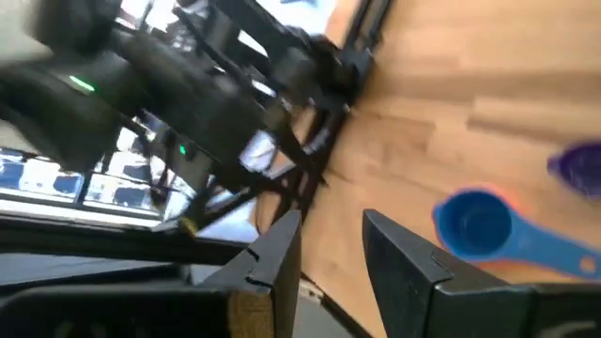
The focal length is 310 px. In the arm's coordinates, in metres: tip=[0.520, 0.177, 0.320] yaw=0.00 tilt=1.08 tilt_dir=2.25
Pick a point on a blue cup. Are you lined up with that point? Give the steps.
Blue cup: pixel (485, 234)
Going straight down, the gripper lands at: (547, 265)
Offset right in the image ≈ -0.056 m
Offset up in the image ≈ 0.039 m
Image right, in the arm's axes = (cos(yaw), sin(yaw)) = (cos(0.00), sin(0.00)) = (1.000, 0.000)
Image up, in the arm's axes = (-sin(yaw), cos(yaw)) = (0.000, 1.000)
Move = offset right * image right + offset up * image up = -0.056 * (1.000, 0.000) + 0.039 * (0.000, 1.000) = (-0.056, 0.039) m
Goal = tip + move = (0.520, 0.177) + (-0.056, 0.039) = (0.464, 0.216) m
Length of the move = sqrt((-0.056)^2 + 0.039^2) = 0.068 m
Lined up (within 0.02 m)? 0.068 >= 0.02, so no
